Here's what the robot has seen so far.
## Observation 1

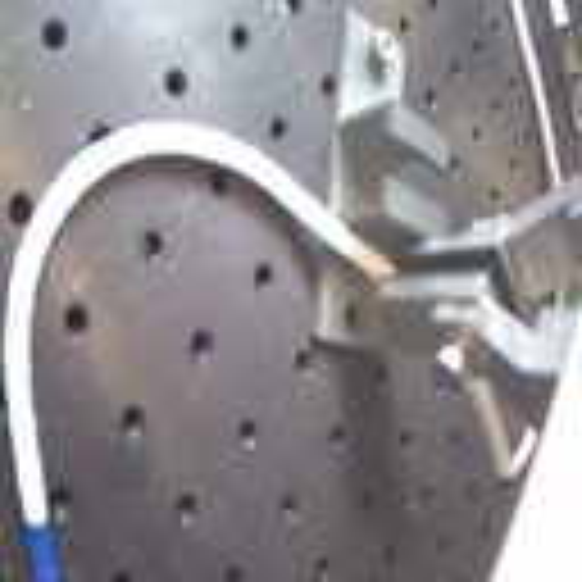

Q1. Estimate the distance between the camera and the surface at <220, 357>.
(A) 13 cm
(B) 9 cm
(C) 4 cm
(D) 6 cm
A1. (A) 13 cm

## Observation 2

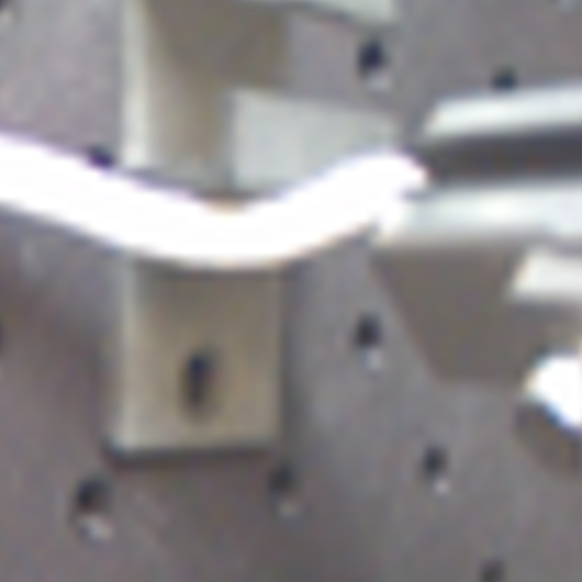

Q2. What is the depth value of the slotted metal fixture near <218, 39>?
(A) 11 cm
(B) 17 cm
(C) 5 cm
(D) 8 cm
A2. (B) 17 cm

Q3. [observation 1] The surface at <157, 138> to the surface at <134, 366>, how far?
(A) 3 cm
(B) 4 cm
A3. (B) 4 cm

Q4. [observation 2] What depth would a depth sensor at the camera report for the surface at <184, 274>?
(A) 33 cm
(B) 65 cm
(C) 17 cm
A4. (C) 17 cm

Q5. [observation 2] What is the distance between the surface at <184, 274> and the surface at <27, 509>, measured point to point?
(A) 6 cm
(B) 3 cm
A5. (B) 3 cm

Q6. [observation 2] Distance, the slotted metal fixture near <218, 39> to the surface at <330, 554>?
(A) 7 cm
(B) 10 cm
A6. (A) 7 cm

